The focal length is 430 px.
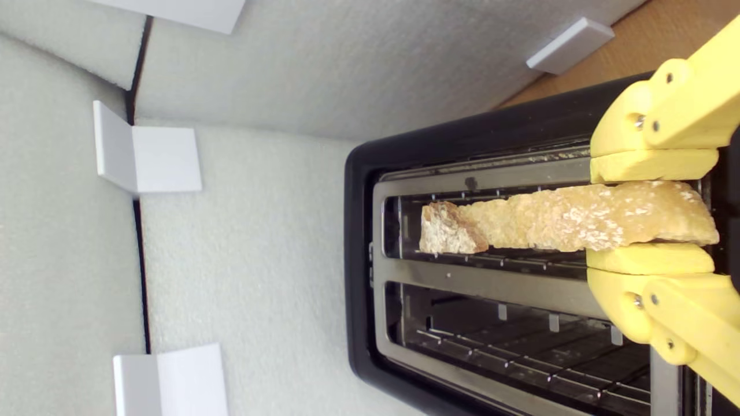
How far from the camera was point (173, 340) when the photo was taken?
0.396 meters

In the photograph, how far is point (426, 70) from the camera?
1.623 feet

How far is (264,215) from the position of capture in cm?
49.9

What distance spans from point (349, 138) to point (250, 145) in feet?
0.492

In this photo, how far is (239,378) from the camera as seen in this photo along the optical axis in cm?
41.3

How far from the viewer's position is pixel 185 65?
0.407 metres

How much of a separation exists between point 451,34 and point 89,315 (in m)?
0.415

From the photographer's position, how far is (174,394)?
1.228 feet

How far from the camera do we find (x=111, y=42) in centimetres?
36.2

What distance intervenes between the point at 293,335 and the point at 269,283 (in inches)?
2.44

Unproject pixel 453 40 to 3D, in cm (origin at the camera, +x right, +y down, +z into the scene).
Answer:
(10.1, -18.5, 45.5)

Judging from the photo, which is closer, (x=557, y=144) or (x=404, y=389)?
(x=557, y=144)

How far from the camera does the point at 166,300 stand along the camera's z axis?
0.408m

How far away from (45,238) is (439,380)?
31.4 cm

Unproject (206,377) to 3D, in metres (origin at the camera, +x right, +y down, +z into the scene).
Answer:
(-0.138, 0.148, 0.395)

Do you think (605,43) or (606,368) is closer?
(606,368)

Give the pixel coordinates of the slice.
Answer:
(555, 222)
